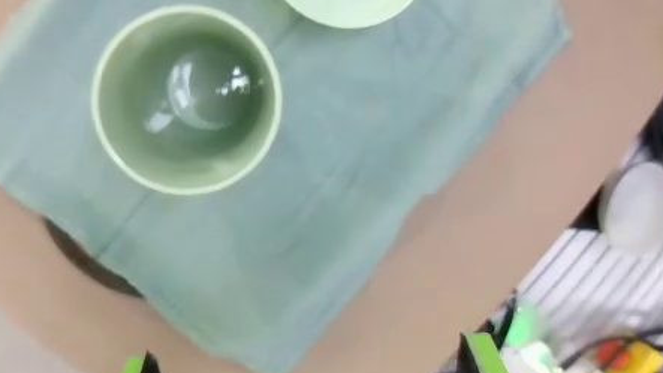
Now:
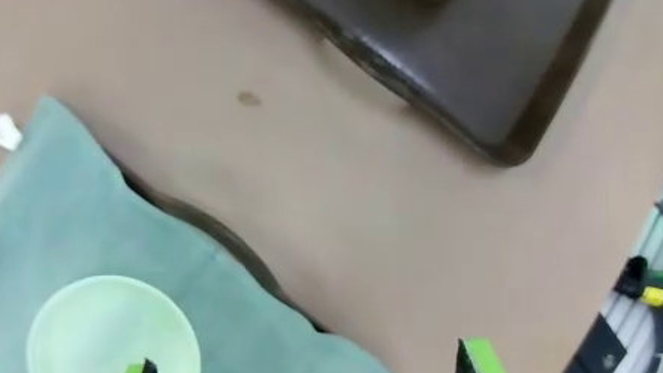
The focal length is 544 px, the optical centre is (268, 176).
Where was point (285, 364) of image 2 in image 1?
out of view
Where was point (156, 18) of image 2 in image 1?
out of view
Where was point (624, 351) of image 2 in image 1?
out of view
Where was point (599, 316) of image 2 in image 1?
out of view
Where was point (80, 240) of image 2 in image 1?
out of view
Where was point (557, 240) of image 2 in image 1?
out of view
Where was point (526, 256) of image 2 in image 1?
out of view
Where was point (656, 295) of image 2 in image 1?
out of view
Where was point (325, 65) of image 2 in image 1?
out of view
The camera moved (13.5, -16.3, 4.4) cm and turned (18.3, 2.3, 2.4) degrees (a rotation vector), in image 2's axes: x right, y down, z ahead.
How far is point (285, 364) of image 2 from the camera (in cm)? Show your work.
Match in image 1: out of view, so can't triangulate
Depth ≈ 37.9 cm
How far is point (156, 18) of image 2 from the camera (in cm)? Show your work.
Match in image 1: out of view, so can't triangulate
Depth ≈ 41.1 cm
